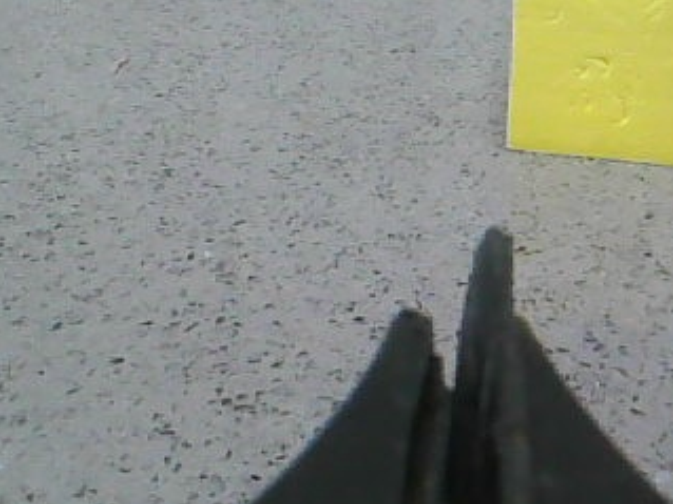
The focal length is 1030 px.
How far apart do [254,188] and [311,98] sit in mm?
65

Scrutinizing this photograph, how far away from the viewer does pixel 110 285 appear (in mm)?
269

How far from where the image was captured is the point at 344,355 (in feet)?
0.787

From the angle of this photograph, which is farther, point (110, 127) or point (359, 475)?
point (110, 127)

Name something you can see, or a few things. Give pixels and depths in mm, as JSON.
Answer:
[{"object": "yellow foam cube", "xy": [617, 34], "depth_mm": 289}]

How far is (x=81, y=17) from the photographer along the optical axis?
0.434m

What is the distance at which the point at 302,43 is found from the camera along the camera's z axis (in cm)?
40.4

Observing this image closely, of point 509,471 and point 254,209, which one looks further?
point 254,209

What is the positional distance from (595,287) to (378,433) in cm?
17.4

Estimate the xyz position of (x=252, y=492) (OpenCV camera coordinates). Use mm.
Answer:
(-16, 45, 207)

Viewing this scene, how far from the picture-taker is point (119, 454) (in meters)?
0.219

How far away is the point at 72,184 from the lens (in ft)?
1.033

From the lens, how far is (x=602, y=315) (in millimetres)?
246

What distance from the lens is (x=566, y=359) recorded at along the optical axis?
23.3 cm

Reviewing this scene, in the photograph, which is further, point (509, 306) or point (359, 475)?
point (509, 306)

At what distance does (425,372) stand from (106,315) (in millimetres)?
163

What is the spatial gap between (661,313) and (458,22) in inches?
8.18

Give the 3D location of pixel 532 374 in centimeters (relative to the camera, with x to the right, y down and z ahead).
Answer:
(2.0, 1.2, 10.4)
